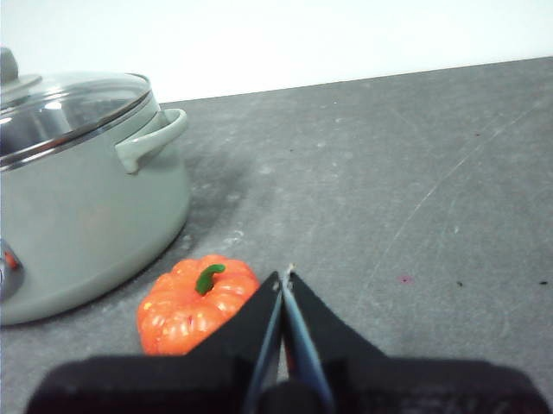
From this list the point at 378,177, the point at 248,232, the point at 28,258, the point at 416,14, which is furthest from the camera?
the point at 416,14

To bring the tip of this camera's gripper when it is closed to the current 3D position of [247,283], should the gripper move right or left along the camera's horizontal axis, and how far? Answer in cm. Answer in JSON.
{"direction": "left", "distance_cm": 2.2}

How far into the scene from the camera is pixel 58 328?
307mm

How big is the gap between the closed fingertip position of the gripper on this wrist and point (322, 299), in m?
0.160

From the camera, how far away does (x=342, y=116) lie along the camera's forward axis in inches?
23.12

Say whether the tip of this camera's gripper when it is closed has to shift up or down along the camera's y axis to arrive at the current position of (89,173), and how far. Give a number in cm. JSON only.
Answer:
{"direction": "up", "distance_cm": 4.8}

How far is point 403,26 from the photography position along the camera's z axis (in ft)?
2.230

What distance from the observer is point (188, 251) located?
0.364 meters

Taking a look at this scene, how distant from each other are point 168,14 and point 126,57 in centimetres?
13.4

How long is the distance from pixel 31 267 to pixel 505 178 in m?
0.403

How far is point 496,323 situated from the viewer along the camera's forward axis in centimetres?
24.4

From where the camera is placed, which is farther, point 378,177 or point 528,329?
point 378,177

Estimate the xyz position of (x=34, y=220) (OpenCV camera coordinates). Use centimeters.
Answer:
(-16.5, 1.0, 25.9)

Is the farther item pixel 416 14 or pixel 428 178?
pixel 416 14

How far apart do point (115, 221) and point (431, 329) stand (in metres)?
0.235

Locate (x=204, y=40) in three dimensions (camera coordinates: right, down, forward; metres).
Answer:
(-0.152, -0.319, 0.755)

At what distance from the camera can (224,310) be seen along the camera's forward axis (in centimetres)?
22.8

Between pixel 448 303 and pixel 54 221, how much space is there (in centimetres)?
27.2

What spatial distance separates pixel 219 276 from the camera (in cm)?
24.9

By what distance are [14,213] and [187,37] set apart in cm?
60.5

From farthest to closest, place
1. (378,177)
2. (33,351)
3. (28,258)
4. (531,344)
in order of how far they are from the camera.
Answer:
(378,177) > (33,351) > (28,258) > (531,344)

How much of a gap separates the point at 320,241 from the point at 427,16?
521 mm

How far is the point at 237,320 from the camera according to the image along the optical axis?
9.3cm

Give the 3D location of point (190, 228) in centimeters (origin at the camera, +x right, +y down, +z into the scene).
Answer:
(-9.5, 2.3, 39.8)

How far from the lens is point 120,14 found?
752mm

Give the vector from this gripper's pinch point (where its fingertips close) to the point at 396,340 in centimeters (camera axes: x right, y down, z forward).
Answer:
(7.1, 5.9, 11.3)

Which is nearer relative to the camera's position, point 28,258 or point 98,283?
point 28,258
